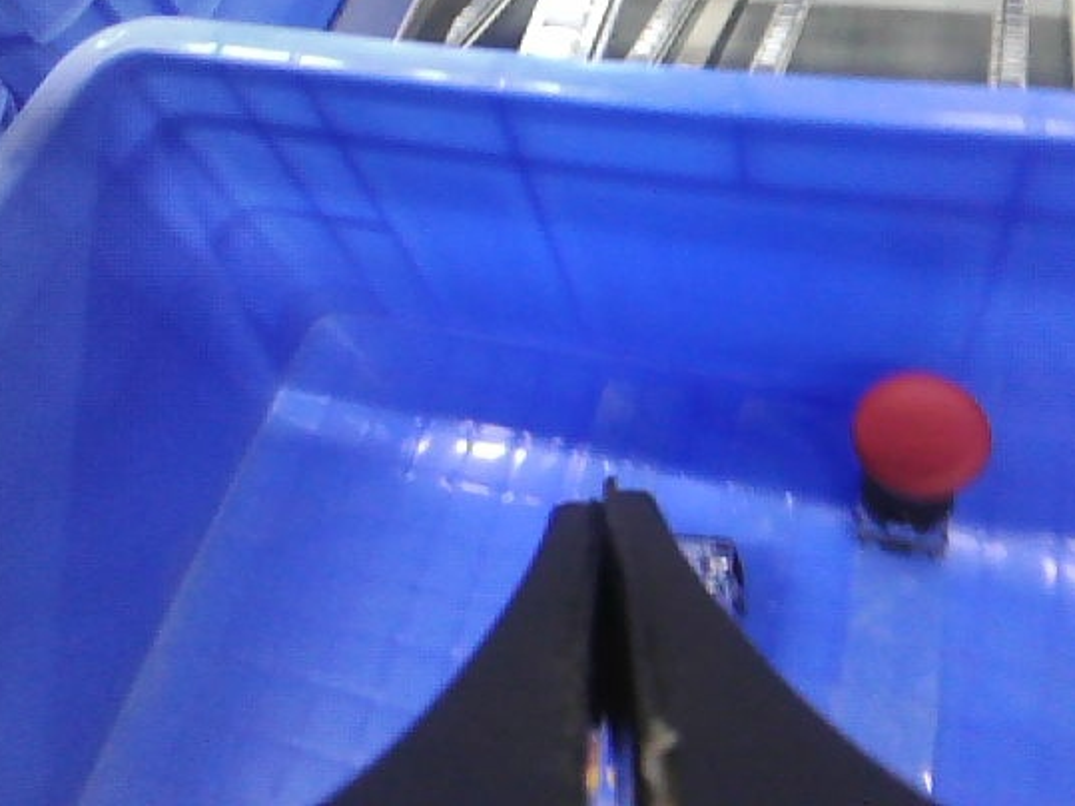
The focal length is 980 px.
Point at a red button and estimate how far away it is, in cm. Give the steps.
Pixel: (922, 431)
Opposite edges: (872, 388), (968, 483)
Size in pixels = sqrt((968 - 872)^2 + (483 - 388)^2) = 135 px
Actual size: about 3.8 cm
Depth = focal length * actual size / size in pixels = 980 * 3.8 / 135 = 27.6 cm
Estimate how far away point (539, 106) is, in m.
0.274
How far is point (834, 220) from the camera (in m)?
0.281
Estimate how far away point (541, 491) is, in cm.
37.7
